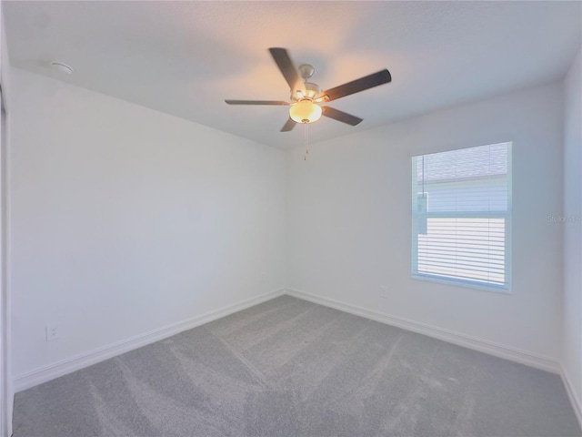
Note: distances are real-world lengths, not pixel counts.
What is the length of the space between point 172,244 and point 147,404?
1.50 meters

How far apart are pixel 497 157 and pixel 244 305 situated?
11.2 ft

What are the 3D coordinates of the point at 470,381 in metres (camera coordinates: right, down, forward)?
(1.46, 1.32, 2.01)

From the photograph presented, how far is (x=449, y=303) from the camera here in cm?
264

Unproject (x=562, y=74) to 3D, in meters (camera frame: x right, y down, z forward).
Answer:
(2.16, -1.15, 1.97)

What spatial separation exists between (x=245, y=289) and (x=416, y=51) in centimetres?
325

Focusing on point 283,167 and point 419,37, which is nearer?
point 419,37

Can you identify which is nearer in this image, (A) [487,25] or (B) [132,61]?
(A) [487,25]

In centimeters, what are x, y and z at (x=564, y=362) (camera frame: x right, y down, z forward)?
(223, 117, 202)

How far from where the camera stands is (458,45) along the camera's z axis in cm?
164

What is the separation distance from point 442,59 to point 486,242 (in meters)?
1.75

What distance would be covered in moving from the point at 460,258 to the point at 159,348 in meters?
3.22

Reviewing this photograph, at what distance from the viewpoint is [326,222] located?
3688mm

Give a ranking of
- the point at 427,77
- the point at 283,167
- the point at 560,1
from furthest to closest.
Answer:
1. the point at 283,167
2. the point at 427,77
3. the point at 560,1

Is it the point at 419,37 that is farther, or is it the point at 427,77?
the point at 427,77

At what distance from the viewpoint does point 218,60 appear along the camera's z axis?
179 cm

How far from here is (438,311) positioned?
270cm

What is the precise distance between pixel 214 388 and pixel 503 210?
2984mm

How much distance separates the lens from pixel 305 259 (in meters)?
3.96

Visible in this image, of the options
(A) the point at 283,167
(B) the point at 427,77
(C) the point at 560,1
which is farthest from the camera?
(A) the point at 283,167

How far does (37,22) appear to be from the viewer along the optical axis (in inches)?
57.0

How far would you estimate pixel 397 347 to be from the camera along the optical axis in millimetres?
2518

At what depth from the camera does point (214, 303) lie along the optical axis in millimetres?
3207
